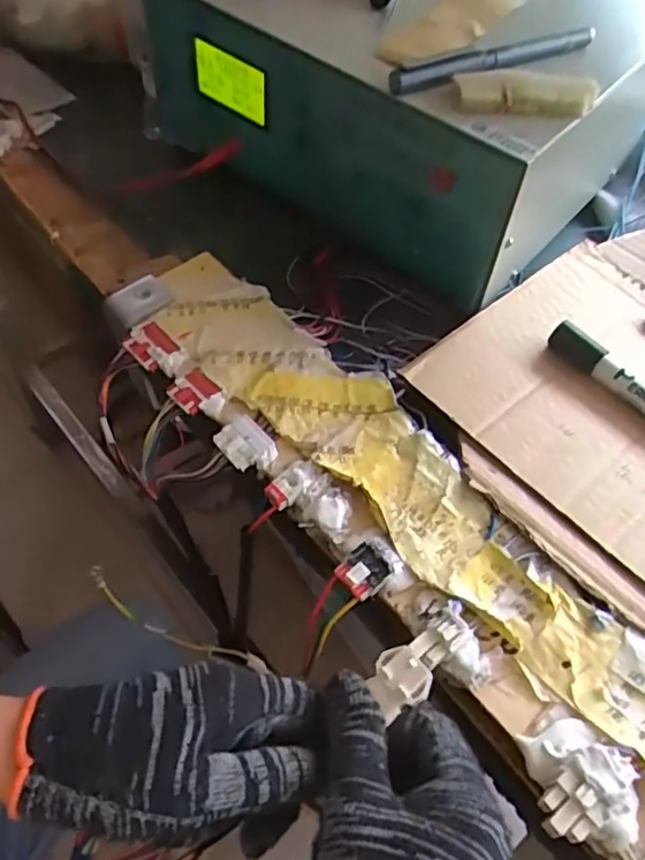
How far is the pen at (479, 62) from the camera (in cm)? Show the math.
Opposite edges: (388, 84), (595, 33)
True size across the view ≈ 12.9 cm
Size in the image = √((595 − 388)² + (84 − 33)²) = 213 px
Focal length ≈ 690 px
Distance = focal length × true size ÷ size in the image = 690 × 12.9 ÷ 213 = 41.8 cm
